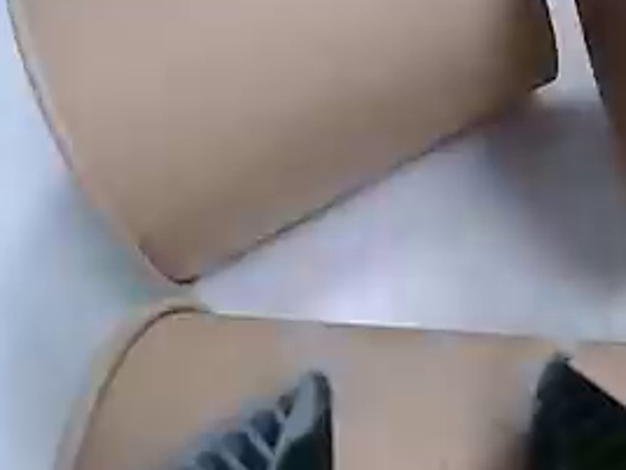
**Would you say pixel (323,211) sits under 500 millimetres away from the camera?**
Yes.

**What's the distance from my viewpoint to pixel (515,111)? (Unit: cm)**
About 21.5 centimetres.

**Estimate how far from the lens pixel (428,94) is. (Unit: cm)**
About 19.1 centimetres.

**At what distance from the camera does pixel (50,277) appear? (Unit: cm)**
About 24.2 centimetres.

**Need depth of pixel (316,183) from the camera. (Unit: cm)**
About 19.7 centimetres.

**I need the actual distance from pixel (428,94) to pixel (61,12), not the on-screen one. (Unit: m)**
About 0.065 metres.

